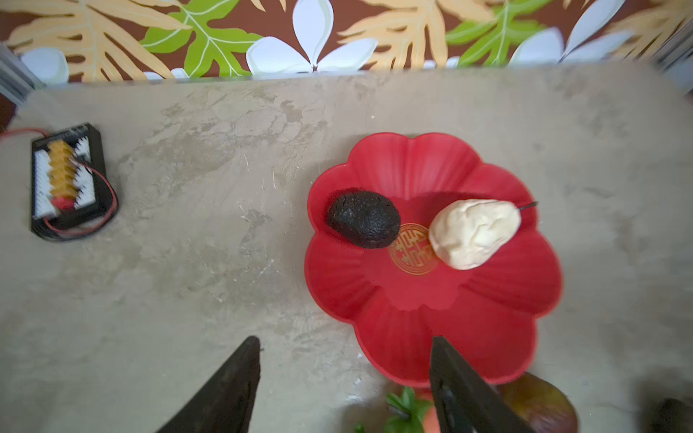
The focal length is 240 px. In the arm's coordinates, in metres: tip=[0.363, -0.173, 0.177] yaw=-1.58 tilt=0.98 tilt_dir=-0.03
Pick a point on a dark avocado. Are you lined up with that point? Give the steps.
Dark avocado: pixel (362, 214)
Where the gripper would land if lowered straight down: (336, 358)
Offset right in the picture ≈ 0.023 m
Offset up in the picture ≈ 0.117 m
Picture right, in the arm's axes = (cos(yaw), sin(yaw)) = (cos(-1.58), sin(-1.58)) = (-0.009, -1.000)
Picture up, in the arm's axes = (-sin(yaw), cos(yaw)) = (1.000, -0.009)
Move = offset right × picture right + offset up × picture up = 0.023 × (-0.009, -1.000) + 0.117 × (1.000, -0.009) = (0.117, -0.024) m
New position = tip + move = (0.363, -0.173) + (0.117, -0.024) = (0.480, -0.197) m
Distance to move = √(0.117² + (-0.024)²) = 0.119 m
Lined up (within 0.02 m)? 0.119 ≥ 0.02, so no
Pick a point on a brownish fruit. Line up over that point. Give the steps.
Brownish fruit: pixel (532, 397)
Where the gripper would land if lowered straight down: (336, 358)
Offset right in the picture ≈ 0.159 m
Offset up in the picture ≈ -0.028 m
Picture right, in the arm's axes = (cos(yaw), sin(yaw)) = (cos(-1.58), sin(-1.58)) = (-0.009, -1.000)
Picture up, in the arm's axes = (-sin(yaw), cos(yaw)) = (1.000, -0.009)
Move = offset right × picture right + offset up × picture up = 0.159 × (-0.009, -1.000) + (-0.028) × (1.000, -0.009) = (-0.029, -0.159) m
New position = tip + move = (0.363, -0.173) + (-0.029, -0.159) = (0.334, -0.332) m
Distance to move = √((-0.029)² + (-0.159)²) = 0.162 m
Lined up before moving (within 0.02 m)? 0.162 ≥ 0.02, so no
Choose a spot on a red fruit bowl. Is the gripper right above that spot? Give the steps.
Red fruit bowl: pixel (405, 300)
Where the gripper would land if lowered straight down: (336, 358)
Offset right in the picture ≈ 0.073 m
Offset up in the picture ≈ 0.052 m
Picture right, in the arm's axes = (cos(yaw), sin(yaw)) = (cos(-1.58), sin(-1.58)) = (-0.009, -1.000)
Picture up, in the arm's axes = (-sin(yaw), cos(yaw)) = (1.000, -0.009)
Move = offset right × picture right + offset up × picture up = 0.073 × (-0.009, -1.000) + 0.052 × (1.000, -0.009) = (0.051, -0.073) m
New position = tip + move = (0.363, -0.173) + (0.051, -0.073) = (0.414, -0.246) m
Distance to move = √(0.051² + (-0.073)²) = 0.089 m
Lined up (within 0.02 m)? 0.089 ≥ 0.02, so no
